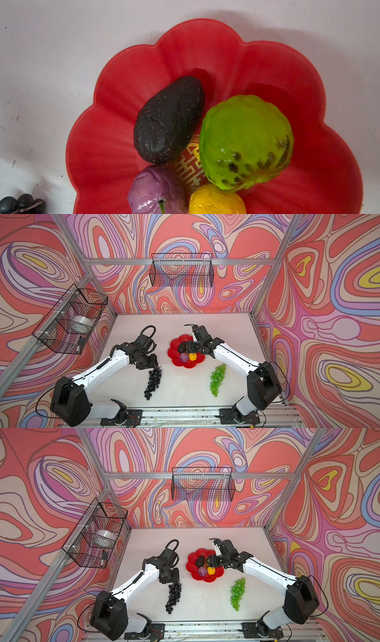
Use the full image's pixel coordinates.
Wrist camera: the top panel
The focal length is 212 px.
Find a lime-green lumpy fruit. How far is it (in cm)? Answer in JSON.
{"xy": [245, 143], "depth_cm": 15.1}
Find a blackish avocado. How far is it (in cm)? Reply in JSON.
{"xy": [170, 119], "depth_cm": 19.3}
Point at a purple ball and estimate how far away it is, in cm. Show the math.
Pixel: (156, 205)
Edge pixels: (130, 207), (186, 192)
Span in the image = √((186 − 130)² + (207 − 192)²) = 58 px
Actual span ≈ 5.4 cm
Distance from the camera = focal length × actual span / span in the image = 212 × 5.4 / 58 = 19.7 cm
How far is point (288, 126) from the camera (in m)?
0.158
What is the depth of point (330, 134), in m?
0.156
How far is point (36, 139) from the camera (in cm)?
31.1
